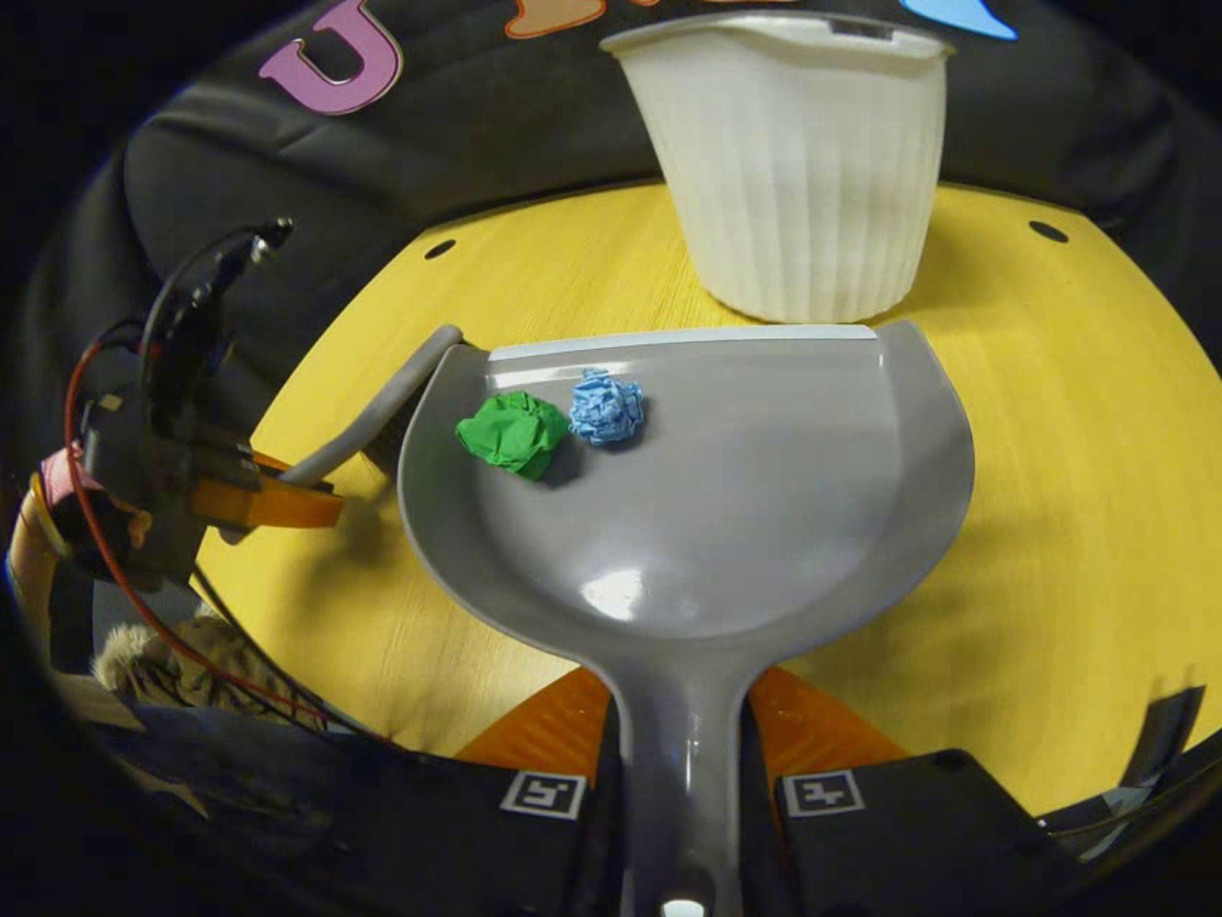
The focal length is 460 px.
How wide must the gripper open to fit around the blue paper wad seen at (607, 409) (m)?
About 0.029 m.
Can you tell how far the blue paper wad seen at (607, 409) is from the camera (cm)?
About 17.1 cm.
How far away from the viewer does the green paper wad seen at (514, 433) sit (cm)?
About 17.0 cm.
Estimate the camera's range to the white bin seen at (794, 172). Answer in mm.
About 167 mm.
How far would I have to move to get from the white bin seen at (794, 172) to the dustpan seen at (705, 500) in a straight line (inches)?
About 6.9 in.
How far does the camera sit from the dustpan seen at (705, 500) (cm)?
About 16.4 cm.
